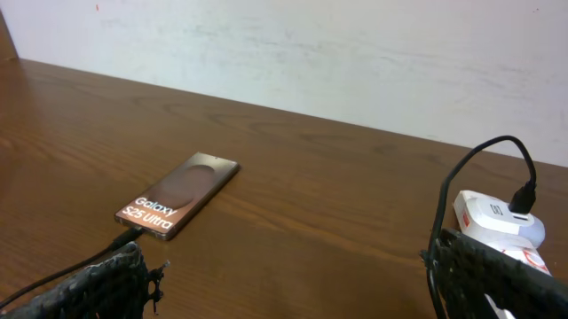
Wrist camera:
Please say whether the phone lies to the right of the robot's hand. Answer in JSON. Answer: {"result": false}
You're trying to reach the black plug at 524,199. Move left or right? Answer in JSON. Answer: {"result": "right"}
Is the gripper going to be short of the black plug at 524,199 even after moving 40 centimeters in the direction it points? Answer in JSON. Answer: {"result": false}
